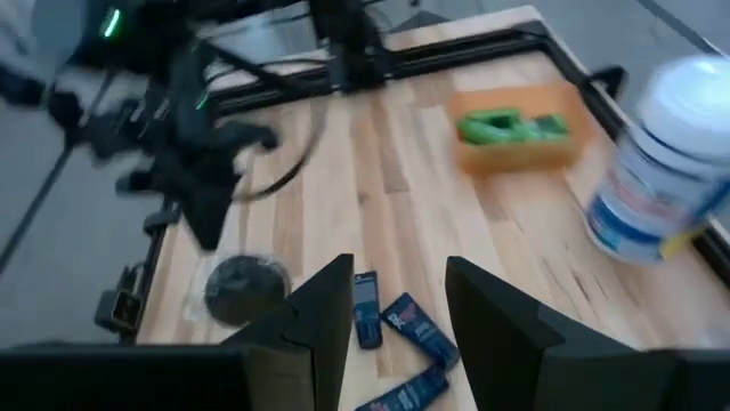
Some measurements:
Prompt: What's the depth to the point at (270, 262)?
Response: 53.4 centimeters

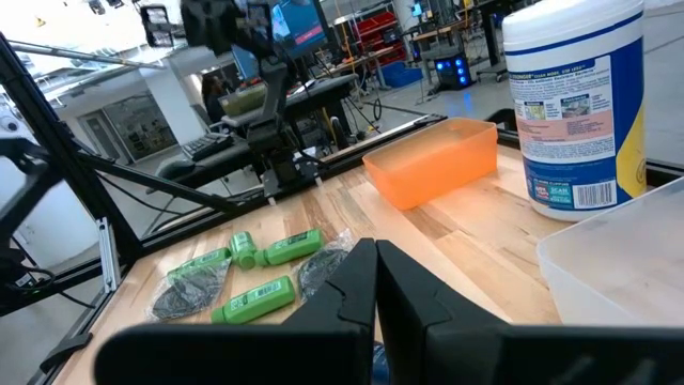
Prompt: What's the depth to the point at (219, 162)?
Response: 112.3 centimeters

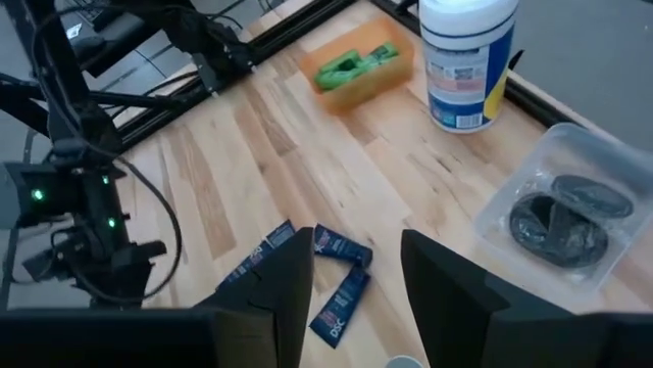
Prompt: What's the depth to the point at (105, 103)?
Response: 69.2 centimeters

